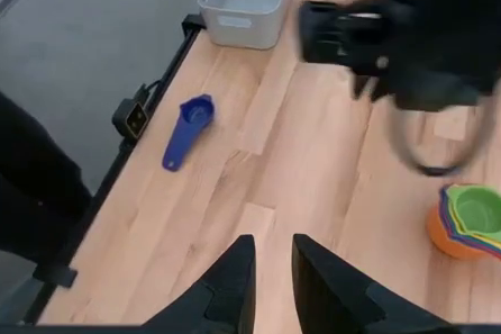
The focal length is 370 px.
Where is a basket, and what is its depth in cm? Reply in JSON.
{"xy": [251, 2], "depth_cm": 69.3}
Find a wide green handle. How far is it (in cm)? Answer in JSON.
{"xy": [490, 218], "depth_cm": 40.6}
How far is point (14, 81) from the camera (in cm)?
188.2
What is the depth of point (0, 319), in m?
1.276
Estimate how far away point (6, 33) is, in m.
2.077
